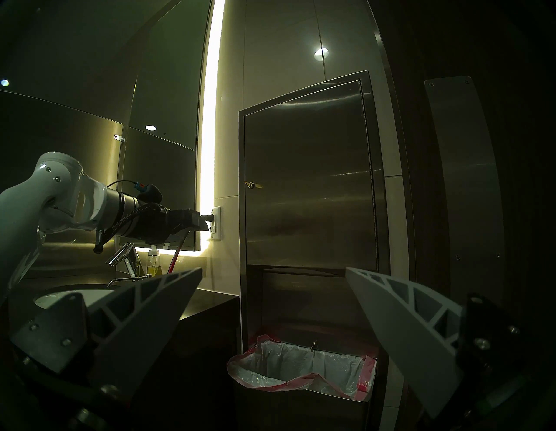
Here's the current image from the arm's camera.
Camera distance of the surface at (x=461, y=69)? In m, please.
About 0.222 m
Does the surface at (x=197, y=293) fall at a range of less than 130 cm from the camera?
Yep
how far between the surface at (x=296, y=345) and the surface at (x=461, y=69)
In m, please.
About 0.773 m
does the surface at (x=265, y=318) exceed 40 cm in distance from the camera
Yep
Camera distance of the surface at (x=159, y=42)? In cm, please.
About 101.6 cm
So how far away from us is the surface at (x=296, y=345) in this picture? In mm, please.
About 642 mm
